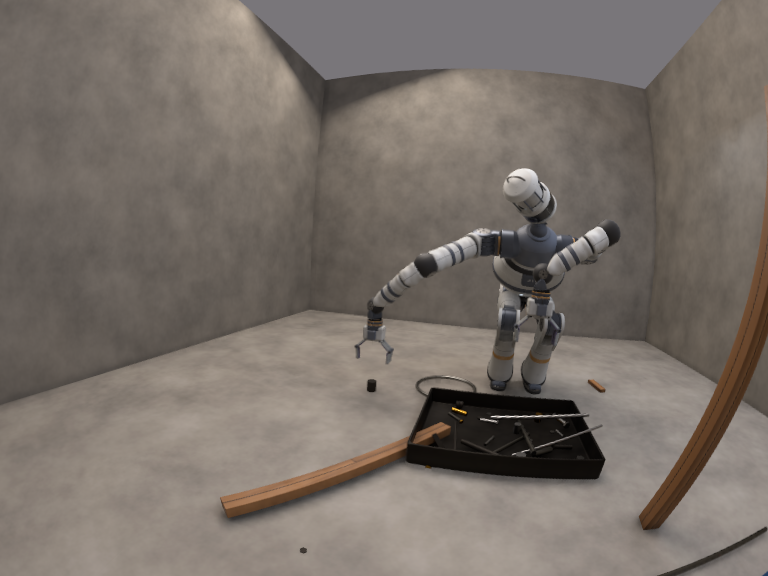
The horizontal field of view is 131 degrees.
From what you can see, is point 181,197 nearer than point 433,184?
Yes

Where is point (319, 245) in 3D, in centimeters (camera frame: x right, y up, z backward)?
(-59.5, 39.2, -303.6)

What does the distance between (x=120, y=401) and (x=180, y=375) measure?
1.172 feet

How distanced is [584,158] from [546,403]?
2.179m

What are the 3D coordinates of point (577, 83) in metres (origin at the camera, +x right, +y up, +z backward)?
(1.703, 1.800, -2.222)

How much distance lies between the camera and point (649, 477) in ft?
2.157

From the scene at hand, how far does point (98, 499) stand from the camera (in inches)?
18.61

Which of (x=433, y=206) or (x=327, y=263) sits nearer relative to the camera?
(x=433, y=206)

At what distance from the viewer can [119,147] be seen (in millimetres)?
1107

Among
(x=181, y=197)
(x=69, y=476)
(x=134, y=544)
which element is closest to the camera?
(x=134, y=544)

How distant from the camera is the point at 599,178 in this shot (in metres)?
2.281

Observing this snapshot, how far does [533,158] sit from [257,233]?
224.6cm

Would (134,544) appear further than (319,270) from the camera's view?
No

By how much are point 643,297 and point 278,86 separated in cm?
344.5

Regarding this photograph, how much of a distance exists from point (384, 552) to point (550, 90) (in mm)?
3207

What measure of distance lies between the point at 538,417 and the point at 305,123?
9.201 feet

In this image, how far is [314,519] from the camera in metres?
0.612

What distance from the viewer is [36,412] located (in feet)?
2.214

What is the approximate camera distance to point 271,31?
1.940m

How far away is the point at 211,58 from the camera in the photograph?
4.918 feet

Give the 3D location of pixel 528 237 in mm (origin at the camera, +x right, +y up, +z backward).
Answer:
(557, 194, -1200)

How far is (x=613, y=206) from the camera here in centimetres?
227.0

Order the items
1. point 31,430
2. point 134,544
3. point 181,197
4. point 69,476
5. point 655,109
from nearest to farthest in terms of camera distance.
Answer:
point 134,544 → point 69,476 → point 31,430 → point 181,197 → point 655,109
